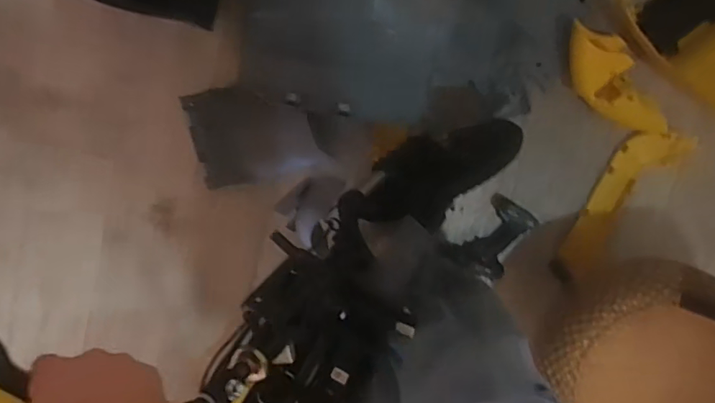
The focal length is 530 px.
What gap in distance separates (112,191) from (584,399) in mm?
1282

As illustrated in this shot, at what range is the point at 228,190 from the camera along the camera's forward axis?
50.66 inches

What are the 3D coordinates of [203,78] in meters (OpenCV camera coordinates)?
(-0.370, -0.298, 1.297)

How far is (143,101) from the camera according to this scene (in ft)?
4.373

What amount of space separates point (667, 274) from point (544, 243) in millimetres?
418

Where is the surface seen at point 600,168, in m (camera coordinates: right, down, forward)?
(0.592, -0.080, 1.248)

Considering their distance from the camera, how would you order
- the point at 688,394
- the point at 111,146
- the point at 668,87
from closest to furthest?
1. the point at 688,394
2. the point at 668,87
3. the point at 111,146

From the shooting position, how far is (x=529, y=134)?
1.320 m

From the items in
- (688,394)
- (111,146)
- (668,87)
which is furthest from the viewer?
(111,146)

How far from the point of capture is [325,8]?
112.8cm

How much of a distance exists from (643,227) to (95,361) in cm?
132.0

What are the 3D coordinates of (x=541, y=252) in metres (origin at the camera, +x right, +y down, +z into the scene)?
(0.496, 0.139, 1.390)

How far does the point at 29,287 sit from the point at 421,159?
1.077 metres

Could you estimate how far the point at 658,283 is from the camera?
3.258 feet

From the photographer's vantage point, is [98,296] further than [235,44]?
Yes

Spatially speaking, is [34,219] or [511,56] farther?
[34,219]

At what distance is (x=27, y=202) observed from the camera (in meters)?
1.383

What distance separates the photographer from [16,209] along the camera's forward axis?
138.2cm

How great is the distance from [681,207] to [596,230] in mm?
363

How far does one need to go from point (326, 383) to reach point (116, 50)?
0.936m

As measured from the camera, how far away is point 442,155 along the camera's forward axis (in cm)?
109.4

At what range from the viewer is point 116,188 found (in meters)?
1.375

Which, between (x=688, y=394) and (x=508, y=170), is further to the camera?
(x=508, y=170)
